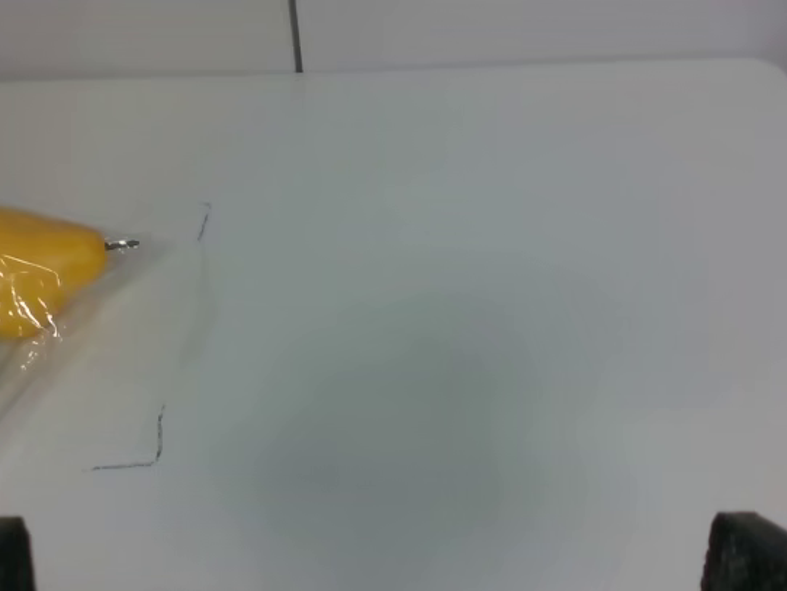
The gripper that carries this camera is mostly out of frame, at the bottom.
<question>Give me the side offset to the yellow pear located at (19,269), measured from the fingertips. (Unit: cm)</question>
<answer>Left 18.1 cm</answer>
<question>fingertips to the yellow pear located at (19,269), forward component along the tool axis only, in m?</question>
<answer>0.379 m</answer>
